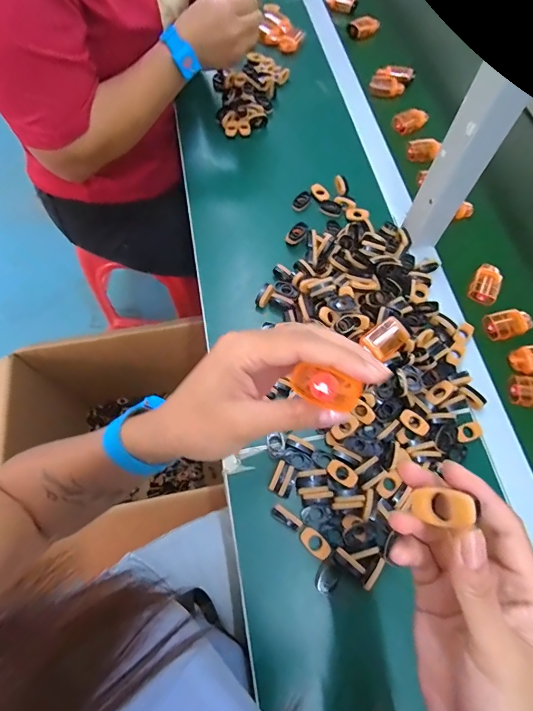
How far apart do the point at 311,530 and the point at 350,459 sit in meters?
0.086

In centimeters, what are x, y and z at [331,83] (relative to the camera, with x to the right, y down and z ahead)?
(11.8, -49.8, 70.6)

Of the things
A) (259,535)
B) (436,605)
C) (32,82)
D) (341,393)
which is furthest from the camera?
(32,82)

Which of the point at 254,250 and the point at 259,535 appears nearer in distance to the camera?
the point at 259,535

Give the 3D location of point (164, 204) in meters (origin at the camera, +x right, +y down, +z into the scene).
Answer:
(-0.199, -0.295, 0.751)

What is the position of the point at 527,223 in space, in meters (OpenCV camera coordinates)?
(0.533, -0.268, 0.786)

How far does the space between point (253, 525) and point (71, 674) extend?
277mm

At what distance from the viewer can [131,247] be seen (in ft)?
2.577

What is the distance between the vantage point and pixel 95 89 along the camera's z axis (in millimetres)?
518

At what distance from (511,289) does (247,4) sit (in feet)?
2.328

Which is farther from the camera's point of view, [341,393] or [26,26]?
[26,26]

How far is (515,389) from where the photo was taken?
1.527 feet

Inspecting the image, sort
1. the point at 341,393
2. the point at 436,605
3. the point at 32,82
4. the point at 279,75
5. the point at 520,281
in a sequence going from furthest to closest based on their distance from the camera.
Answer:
the point at 520,281 → the point at 279,75 → the point at 32,82 → the point at 436,605 → the point at 341,393

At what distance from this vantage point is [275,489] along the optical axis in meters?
0.401

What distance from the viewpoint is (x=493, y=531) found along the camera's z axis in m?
0.199

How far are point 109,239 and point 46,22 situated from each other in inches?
14.10

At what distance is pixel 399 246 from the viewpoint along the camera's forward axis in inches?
20.91

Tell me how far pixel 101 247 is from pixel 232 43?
44.3 centimetres

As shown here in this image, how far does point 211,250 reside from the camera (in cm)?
71.0

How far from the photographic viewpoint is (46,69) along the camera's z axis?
474 millimetres

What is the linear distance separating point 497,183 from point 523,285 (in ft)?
0.706

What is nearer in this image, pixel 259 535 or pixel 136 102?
pixel 259 535

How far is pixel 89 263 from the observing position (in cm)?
95.1
